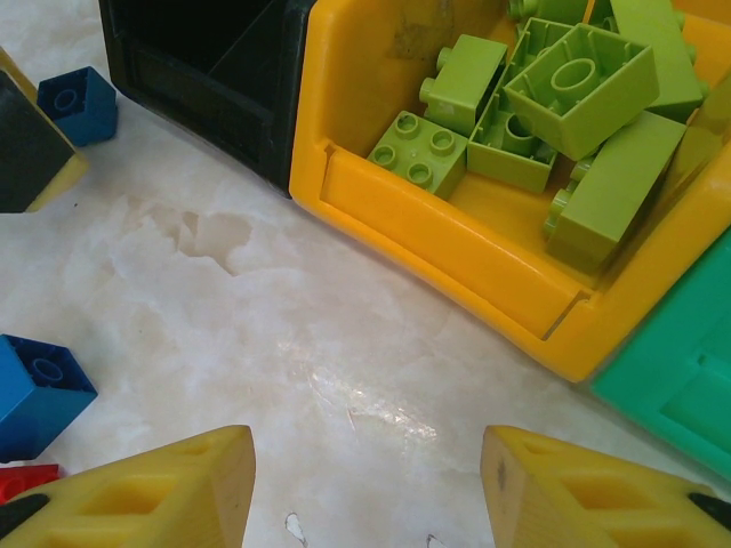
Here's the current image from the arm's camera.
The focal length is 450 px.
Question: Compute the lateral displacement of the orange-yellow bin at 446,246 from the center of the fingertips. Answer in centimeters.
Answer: Right: 2.5 cm.

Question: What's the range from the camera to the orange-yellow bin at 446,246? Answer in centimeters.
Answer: 14.1 cm.

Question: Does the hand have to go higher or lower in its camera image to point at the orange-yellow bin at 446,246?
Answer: Up.

